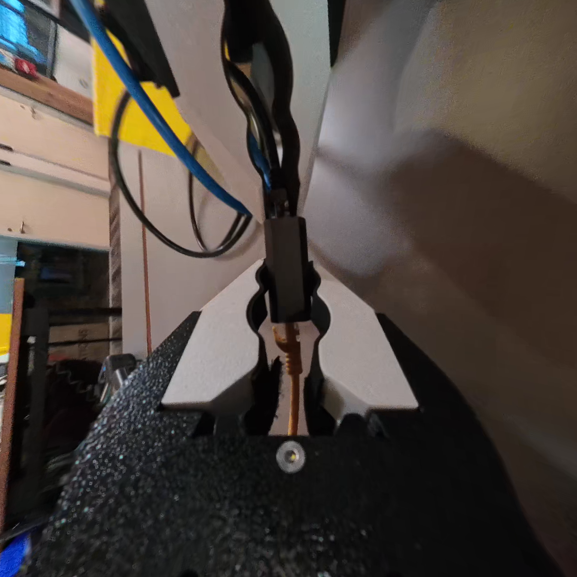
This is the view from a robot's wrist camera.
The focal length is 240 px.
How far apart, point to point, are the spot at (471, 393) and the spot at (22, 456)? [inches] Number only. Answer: 70.4
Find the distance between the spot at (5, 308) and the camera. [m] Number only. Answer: 2.707
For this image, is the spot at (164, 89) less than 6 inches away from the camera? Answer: No
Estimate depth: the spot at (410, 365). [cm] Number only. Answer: 7.3
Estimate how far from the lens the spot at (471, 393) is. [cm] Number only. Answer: 12.3
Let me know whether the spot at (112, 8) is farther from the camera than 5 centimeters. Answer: Yes
